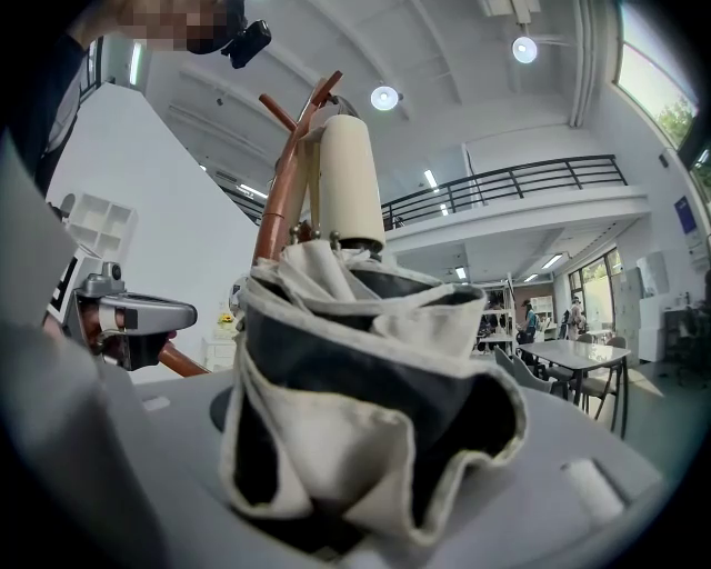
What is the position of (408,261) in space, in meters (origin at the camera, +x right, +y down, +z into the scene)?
(1.178, -0.426, 3.675)

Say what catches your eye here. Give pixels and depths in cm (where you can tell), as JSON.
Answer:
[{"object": "umbrella", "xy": [368, 389]}, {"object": "rack", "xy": [278, 210], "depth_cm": 18.3}]

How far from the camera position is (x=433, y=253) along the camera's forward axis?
320.9cm

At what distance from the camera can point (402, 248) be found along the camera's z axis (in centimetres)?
319.4

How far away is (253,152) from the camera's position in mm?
4001

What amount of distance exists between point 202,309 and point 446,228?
378.0 cm

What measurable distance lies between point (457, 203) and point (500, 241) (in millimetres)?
1074

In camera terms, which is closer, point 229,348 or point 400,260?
point 229,348

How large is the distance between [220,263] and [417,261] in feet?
11.90

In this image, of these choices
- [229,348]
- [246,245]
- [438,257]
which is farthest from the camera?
[438,257]

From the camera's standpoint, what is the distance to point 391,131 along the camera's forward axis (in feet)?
11.05

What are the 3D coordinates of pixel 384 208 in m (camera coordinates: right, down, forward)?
(0.712, -1.775, 3.909)

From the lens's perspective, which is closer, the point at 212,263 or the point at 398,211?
the point at 212,263

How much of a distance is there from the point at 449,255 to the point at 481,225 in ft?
3.21

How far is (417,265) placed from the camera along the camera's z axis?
150.93 inches

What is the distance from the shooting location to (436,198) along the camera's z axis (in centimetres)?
309.9

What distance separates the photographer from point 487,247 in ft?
8.44

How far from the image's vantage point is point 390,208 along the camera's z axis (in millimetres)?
3754
